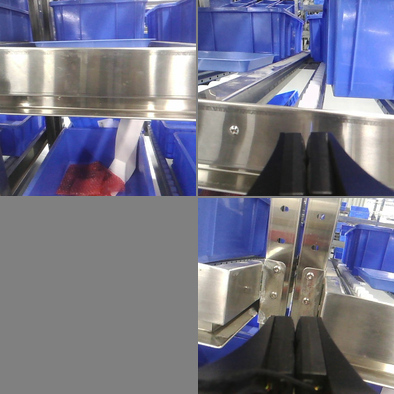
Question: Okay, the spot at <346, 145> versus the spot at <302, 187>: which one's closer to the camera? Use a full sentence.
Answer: In the comparison between the spot at <346, 145> and the spot at <302, 187>, the closer to the camera is the spot at <302, 187>.

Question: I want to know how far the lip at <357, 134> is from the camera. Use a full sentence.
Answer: The range from the camera to the lip at <357, 134> is 18cm.

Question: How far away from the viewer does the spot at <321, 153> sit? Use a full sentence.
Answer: From the viewpoint of this photo, the spot at <321, 153> is 9cm away.

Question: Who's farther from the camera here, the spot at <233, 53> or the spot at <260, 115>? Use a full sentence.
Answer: Of the spot at <233, 53> and the spot at <260, 115>, the one farther from the camera is the spot at <233, 53>.

